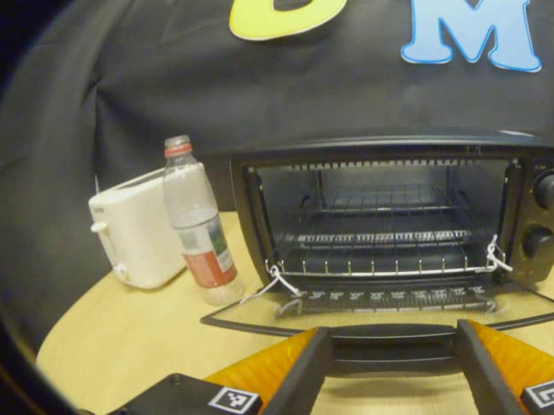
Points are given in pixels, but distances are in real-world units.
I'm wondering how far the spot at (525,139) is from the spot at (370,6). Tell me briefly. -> ~539 millimetres
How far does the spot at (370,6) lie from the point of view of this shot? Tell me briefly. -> I'd say 454 millimetres.
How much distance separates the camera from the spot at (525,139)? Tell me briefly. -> The camera is 175 millimetres from the spot at (525,139).
